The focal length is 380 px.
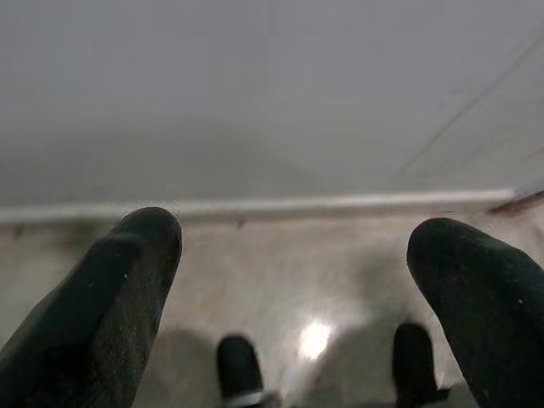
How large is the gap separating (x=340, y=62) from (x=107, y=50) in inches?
6.31

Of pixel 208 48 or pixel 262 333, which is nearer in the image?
pixel 208 48

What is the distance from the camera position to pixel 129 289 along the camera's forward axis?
2.70 inches

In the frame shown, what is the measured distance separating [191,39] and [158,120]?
0.369ft

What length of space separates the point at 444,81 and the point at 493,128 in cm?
14.5

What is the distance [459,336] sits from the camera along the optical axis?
8.0cm

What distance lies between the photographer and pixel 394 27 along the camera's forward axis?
243 millimetres

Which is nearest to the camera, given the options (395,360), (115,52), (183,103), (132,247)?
(132,247)

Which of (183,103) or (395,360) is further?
(395,360)

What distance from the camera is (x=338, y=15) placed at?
0.750 ft

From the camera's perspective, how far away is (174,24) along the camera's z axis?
8.88 inches

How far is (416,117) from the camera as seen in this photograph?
0.370 m

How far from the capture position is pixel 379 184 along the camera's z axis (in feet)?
1.928

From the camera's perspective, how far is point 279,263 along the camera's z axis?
684 millimetres

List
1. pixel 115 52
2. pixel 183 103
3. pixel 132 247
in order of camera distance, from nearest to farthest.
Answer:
pixel 132 247 < pixel 115 52 < pixel 183 103

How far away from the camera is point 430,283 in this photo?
93 mm

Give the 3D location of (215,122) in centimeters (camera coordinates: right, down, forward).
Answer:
(-5.2, -7.5, 34.6)

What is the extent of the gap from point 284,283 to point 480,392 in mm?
614

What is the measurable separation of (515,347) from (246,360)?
53.9cm

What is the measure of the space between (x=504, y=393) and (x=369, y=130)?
1.144 ft

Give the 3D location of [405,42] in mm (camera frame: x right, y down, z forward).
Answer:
(93, -112, 259)

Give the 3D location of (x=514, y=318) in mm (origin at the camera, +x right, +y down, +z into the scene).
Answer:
(41, 19, 63)
